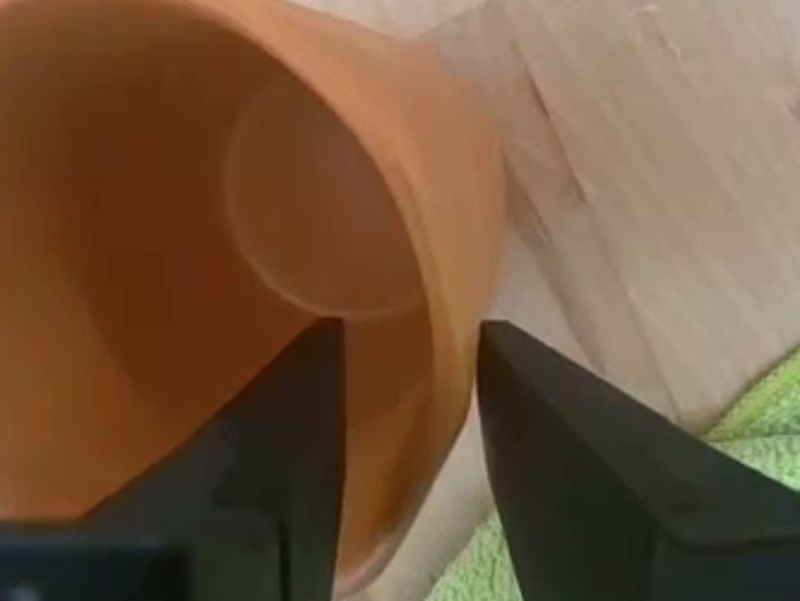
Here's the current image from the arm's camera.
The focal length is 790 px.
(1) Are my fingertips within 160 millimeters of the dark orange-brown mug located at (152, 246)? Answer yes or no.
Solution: yes
